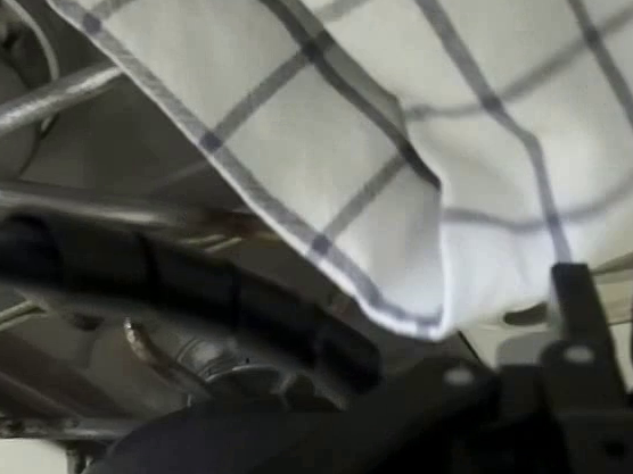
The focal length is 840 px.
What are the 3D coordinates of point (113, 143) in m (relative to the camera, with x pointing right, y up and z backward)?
(-0.074, 0.035, -0.330)

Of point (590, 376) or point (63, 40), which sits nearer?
point (590, 376)

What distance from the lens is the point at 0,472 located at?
1.627 ft

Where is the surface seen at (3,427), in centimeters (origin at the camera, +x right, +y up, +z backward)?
(-13.7, -8.6, -40.4)

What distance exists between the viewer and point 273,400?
1.319 ft

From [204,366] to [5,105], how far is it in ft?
0.66

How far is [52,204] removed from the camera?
0.29 meters

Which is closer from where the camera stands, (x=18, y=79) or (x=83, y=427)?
(x=18, y=79)

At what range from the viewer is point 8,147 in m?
0.31

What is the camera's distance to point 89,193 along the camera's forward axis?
298mm

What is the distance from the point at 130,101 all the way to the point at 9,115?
0.05 meters

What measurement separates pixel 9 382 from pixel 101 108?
0.655 ft

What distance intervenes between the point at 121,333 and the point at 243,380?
0.205 ft

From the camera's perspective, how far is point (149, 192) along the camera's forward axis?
0.35 meters

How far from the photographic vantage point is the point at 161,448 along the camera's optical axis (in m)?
0.39

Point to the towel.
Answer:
(506, 59)

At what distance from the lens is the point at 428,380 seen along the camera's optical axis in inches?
4.67

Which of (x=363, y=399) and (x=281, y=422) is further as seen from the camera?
(x=281, y=422)
